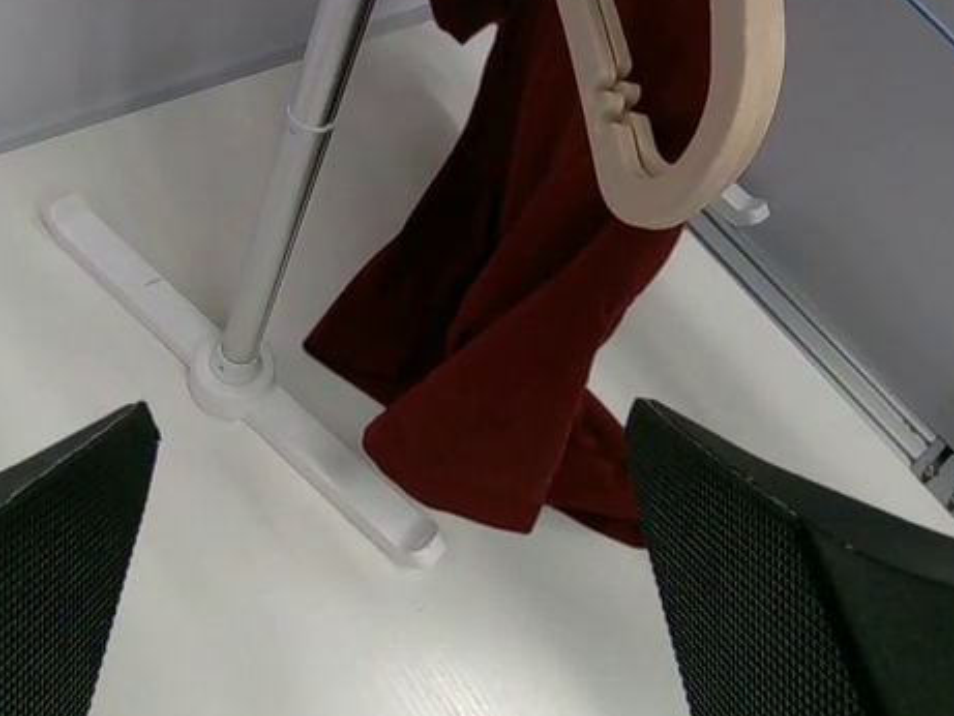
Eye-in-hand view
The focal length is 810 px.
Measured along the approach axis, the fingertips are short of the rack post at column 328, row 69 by 0.229 metres.
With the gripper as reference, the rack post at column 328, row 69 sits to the left.
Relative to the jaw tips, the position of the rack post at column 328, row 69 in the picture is higher.
